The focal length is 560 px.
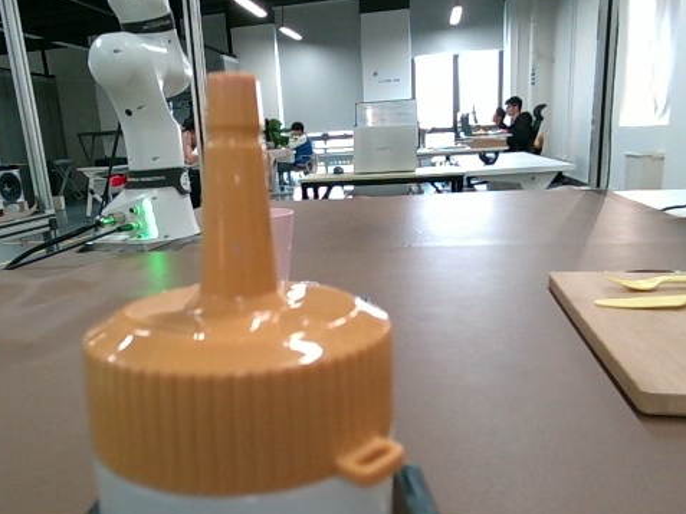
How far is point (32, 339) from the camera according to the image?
0.568 metres

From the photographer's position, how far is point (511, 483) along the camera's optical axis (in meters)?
0.303

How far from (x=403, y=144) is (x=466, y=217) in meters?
1.701

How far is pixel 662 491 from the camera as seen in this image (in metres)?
0.293

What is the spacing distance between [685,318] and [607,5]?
1252 millimetres

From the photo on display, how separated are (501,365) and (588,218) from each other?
791 millimetres

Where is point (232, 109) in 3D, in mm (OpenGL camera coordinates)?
(-20, 26, -98)

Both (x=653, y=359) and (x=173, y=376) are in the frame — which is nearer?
(x=173, y=376)

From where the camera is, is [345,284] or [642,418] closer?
[642,418]

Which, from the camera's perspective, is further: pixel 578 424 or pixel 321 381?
pixel 578 424

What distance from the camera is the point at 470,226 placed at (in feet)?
3.685

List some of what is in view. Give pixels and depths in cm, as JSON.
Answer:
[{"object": "sauce bottle", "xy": [239, 427], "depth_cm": 8.5}]

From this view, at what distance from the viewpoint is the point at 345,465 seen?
92 mm

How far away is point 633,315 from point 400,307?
22.7cm

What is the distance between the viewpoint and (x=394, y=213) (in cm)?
136.2

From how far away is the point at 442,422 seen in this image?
37.1 centimetres

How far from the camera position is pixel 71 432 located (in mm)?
374

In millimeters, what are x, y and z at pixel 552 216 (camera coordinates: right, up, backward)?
(436, 84, -1189)
